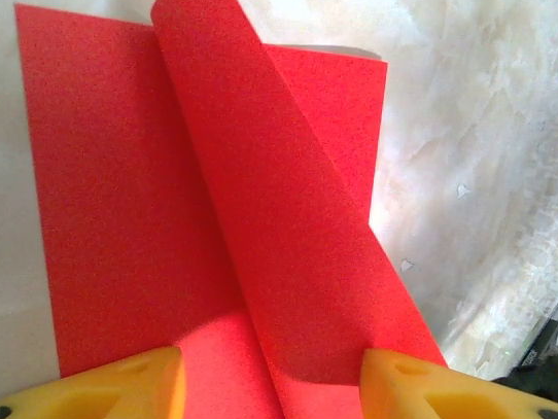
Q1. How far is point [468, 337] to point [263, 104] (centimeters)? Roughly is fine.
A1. 24

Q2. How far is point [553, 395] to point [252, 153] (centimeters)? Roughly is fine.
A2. 15

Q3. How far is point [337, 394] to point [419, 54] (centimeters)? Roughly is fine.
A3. 11

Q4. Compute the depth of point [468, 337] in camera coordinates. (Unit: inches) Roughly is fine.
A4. 10

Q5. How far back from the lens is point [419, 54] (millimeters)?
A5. 138

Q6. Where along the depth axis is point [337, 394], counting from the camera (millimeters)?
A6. 95

